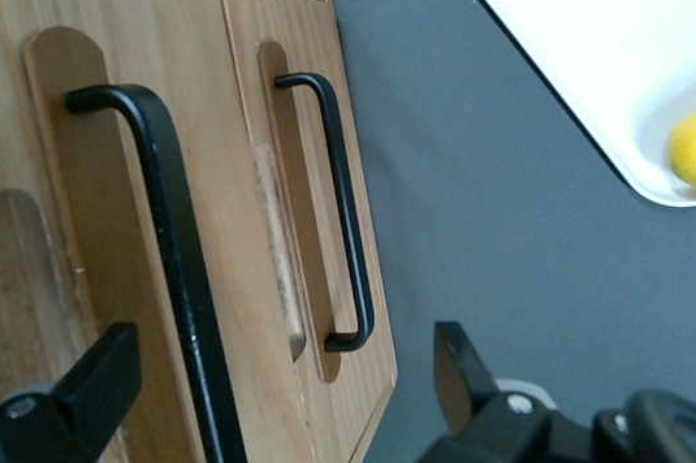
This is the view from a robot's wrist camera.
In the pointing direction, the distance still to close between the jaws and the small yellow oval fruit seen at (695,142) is 5.7 inches.
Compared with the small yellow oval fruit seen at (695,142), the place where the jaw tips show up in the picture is lower.
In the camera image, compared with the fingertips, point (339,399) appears lower.
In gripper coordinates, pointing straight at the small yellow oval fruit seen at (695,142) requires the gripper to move up.
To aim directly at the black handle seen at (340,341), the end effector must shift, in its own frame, down.
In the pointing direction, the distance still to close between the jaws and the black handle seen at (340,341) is 5.5 inches.
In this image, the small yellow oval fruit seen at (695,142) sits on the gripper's right.
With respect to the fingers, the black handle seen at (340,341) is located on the right.
